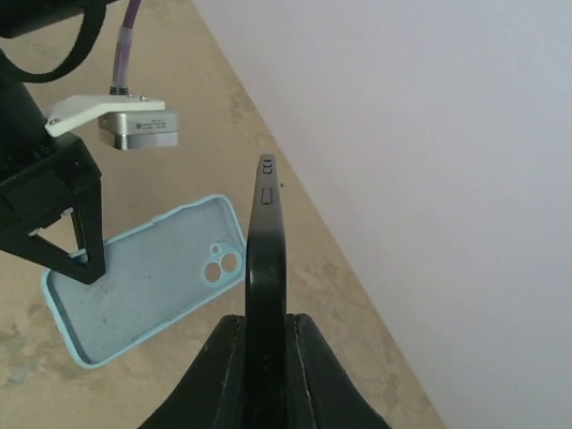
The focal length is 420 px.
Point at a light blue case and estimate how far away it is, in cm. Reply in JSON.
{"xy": [175, 263], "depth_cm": 33.6}
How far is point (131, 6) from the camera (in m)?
0.279
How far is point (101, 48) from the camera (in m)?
0.552
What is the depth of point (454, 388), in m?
0.559
